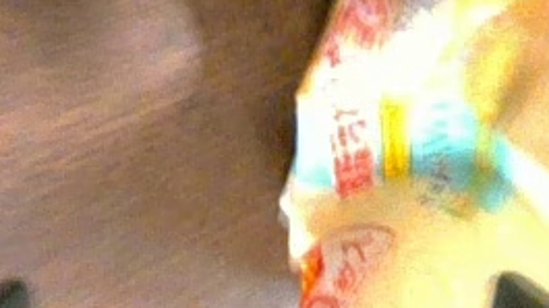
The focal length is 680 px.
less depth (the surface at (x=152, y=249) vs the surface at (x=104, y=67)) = the surface at (x=104, y=67)
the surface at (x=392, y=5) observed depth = 11.0 cm
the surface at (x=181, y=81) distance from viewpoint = 11.4 cm
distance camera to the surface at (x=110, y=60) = 10.7 cm
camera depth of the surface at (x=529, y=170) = 12.1 cm
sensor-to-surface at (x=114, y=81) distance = 10.9 cm
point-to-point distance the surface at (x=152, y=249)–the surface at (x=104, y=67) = 4.0 cm
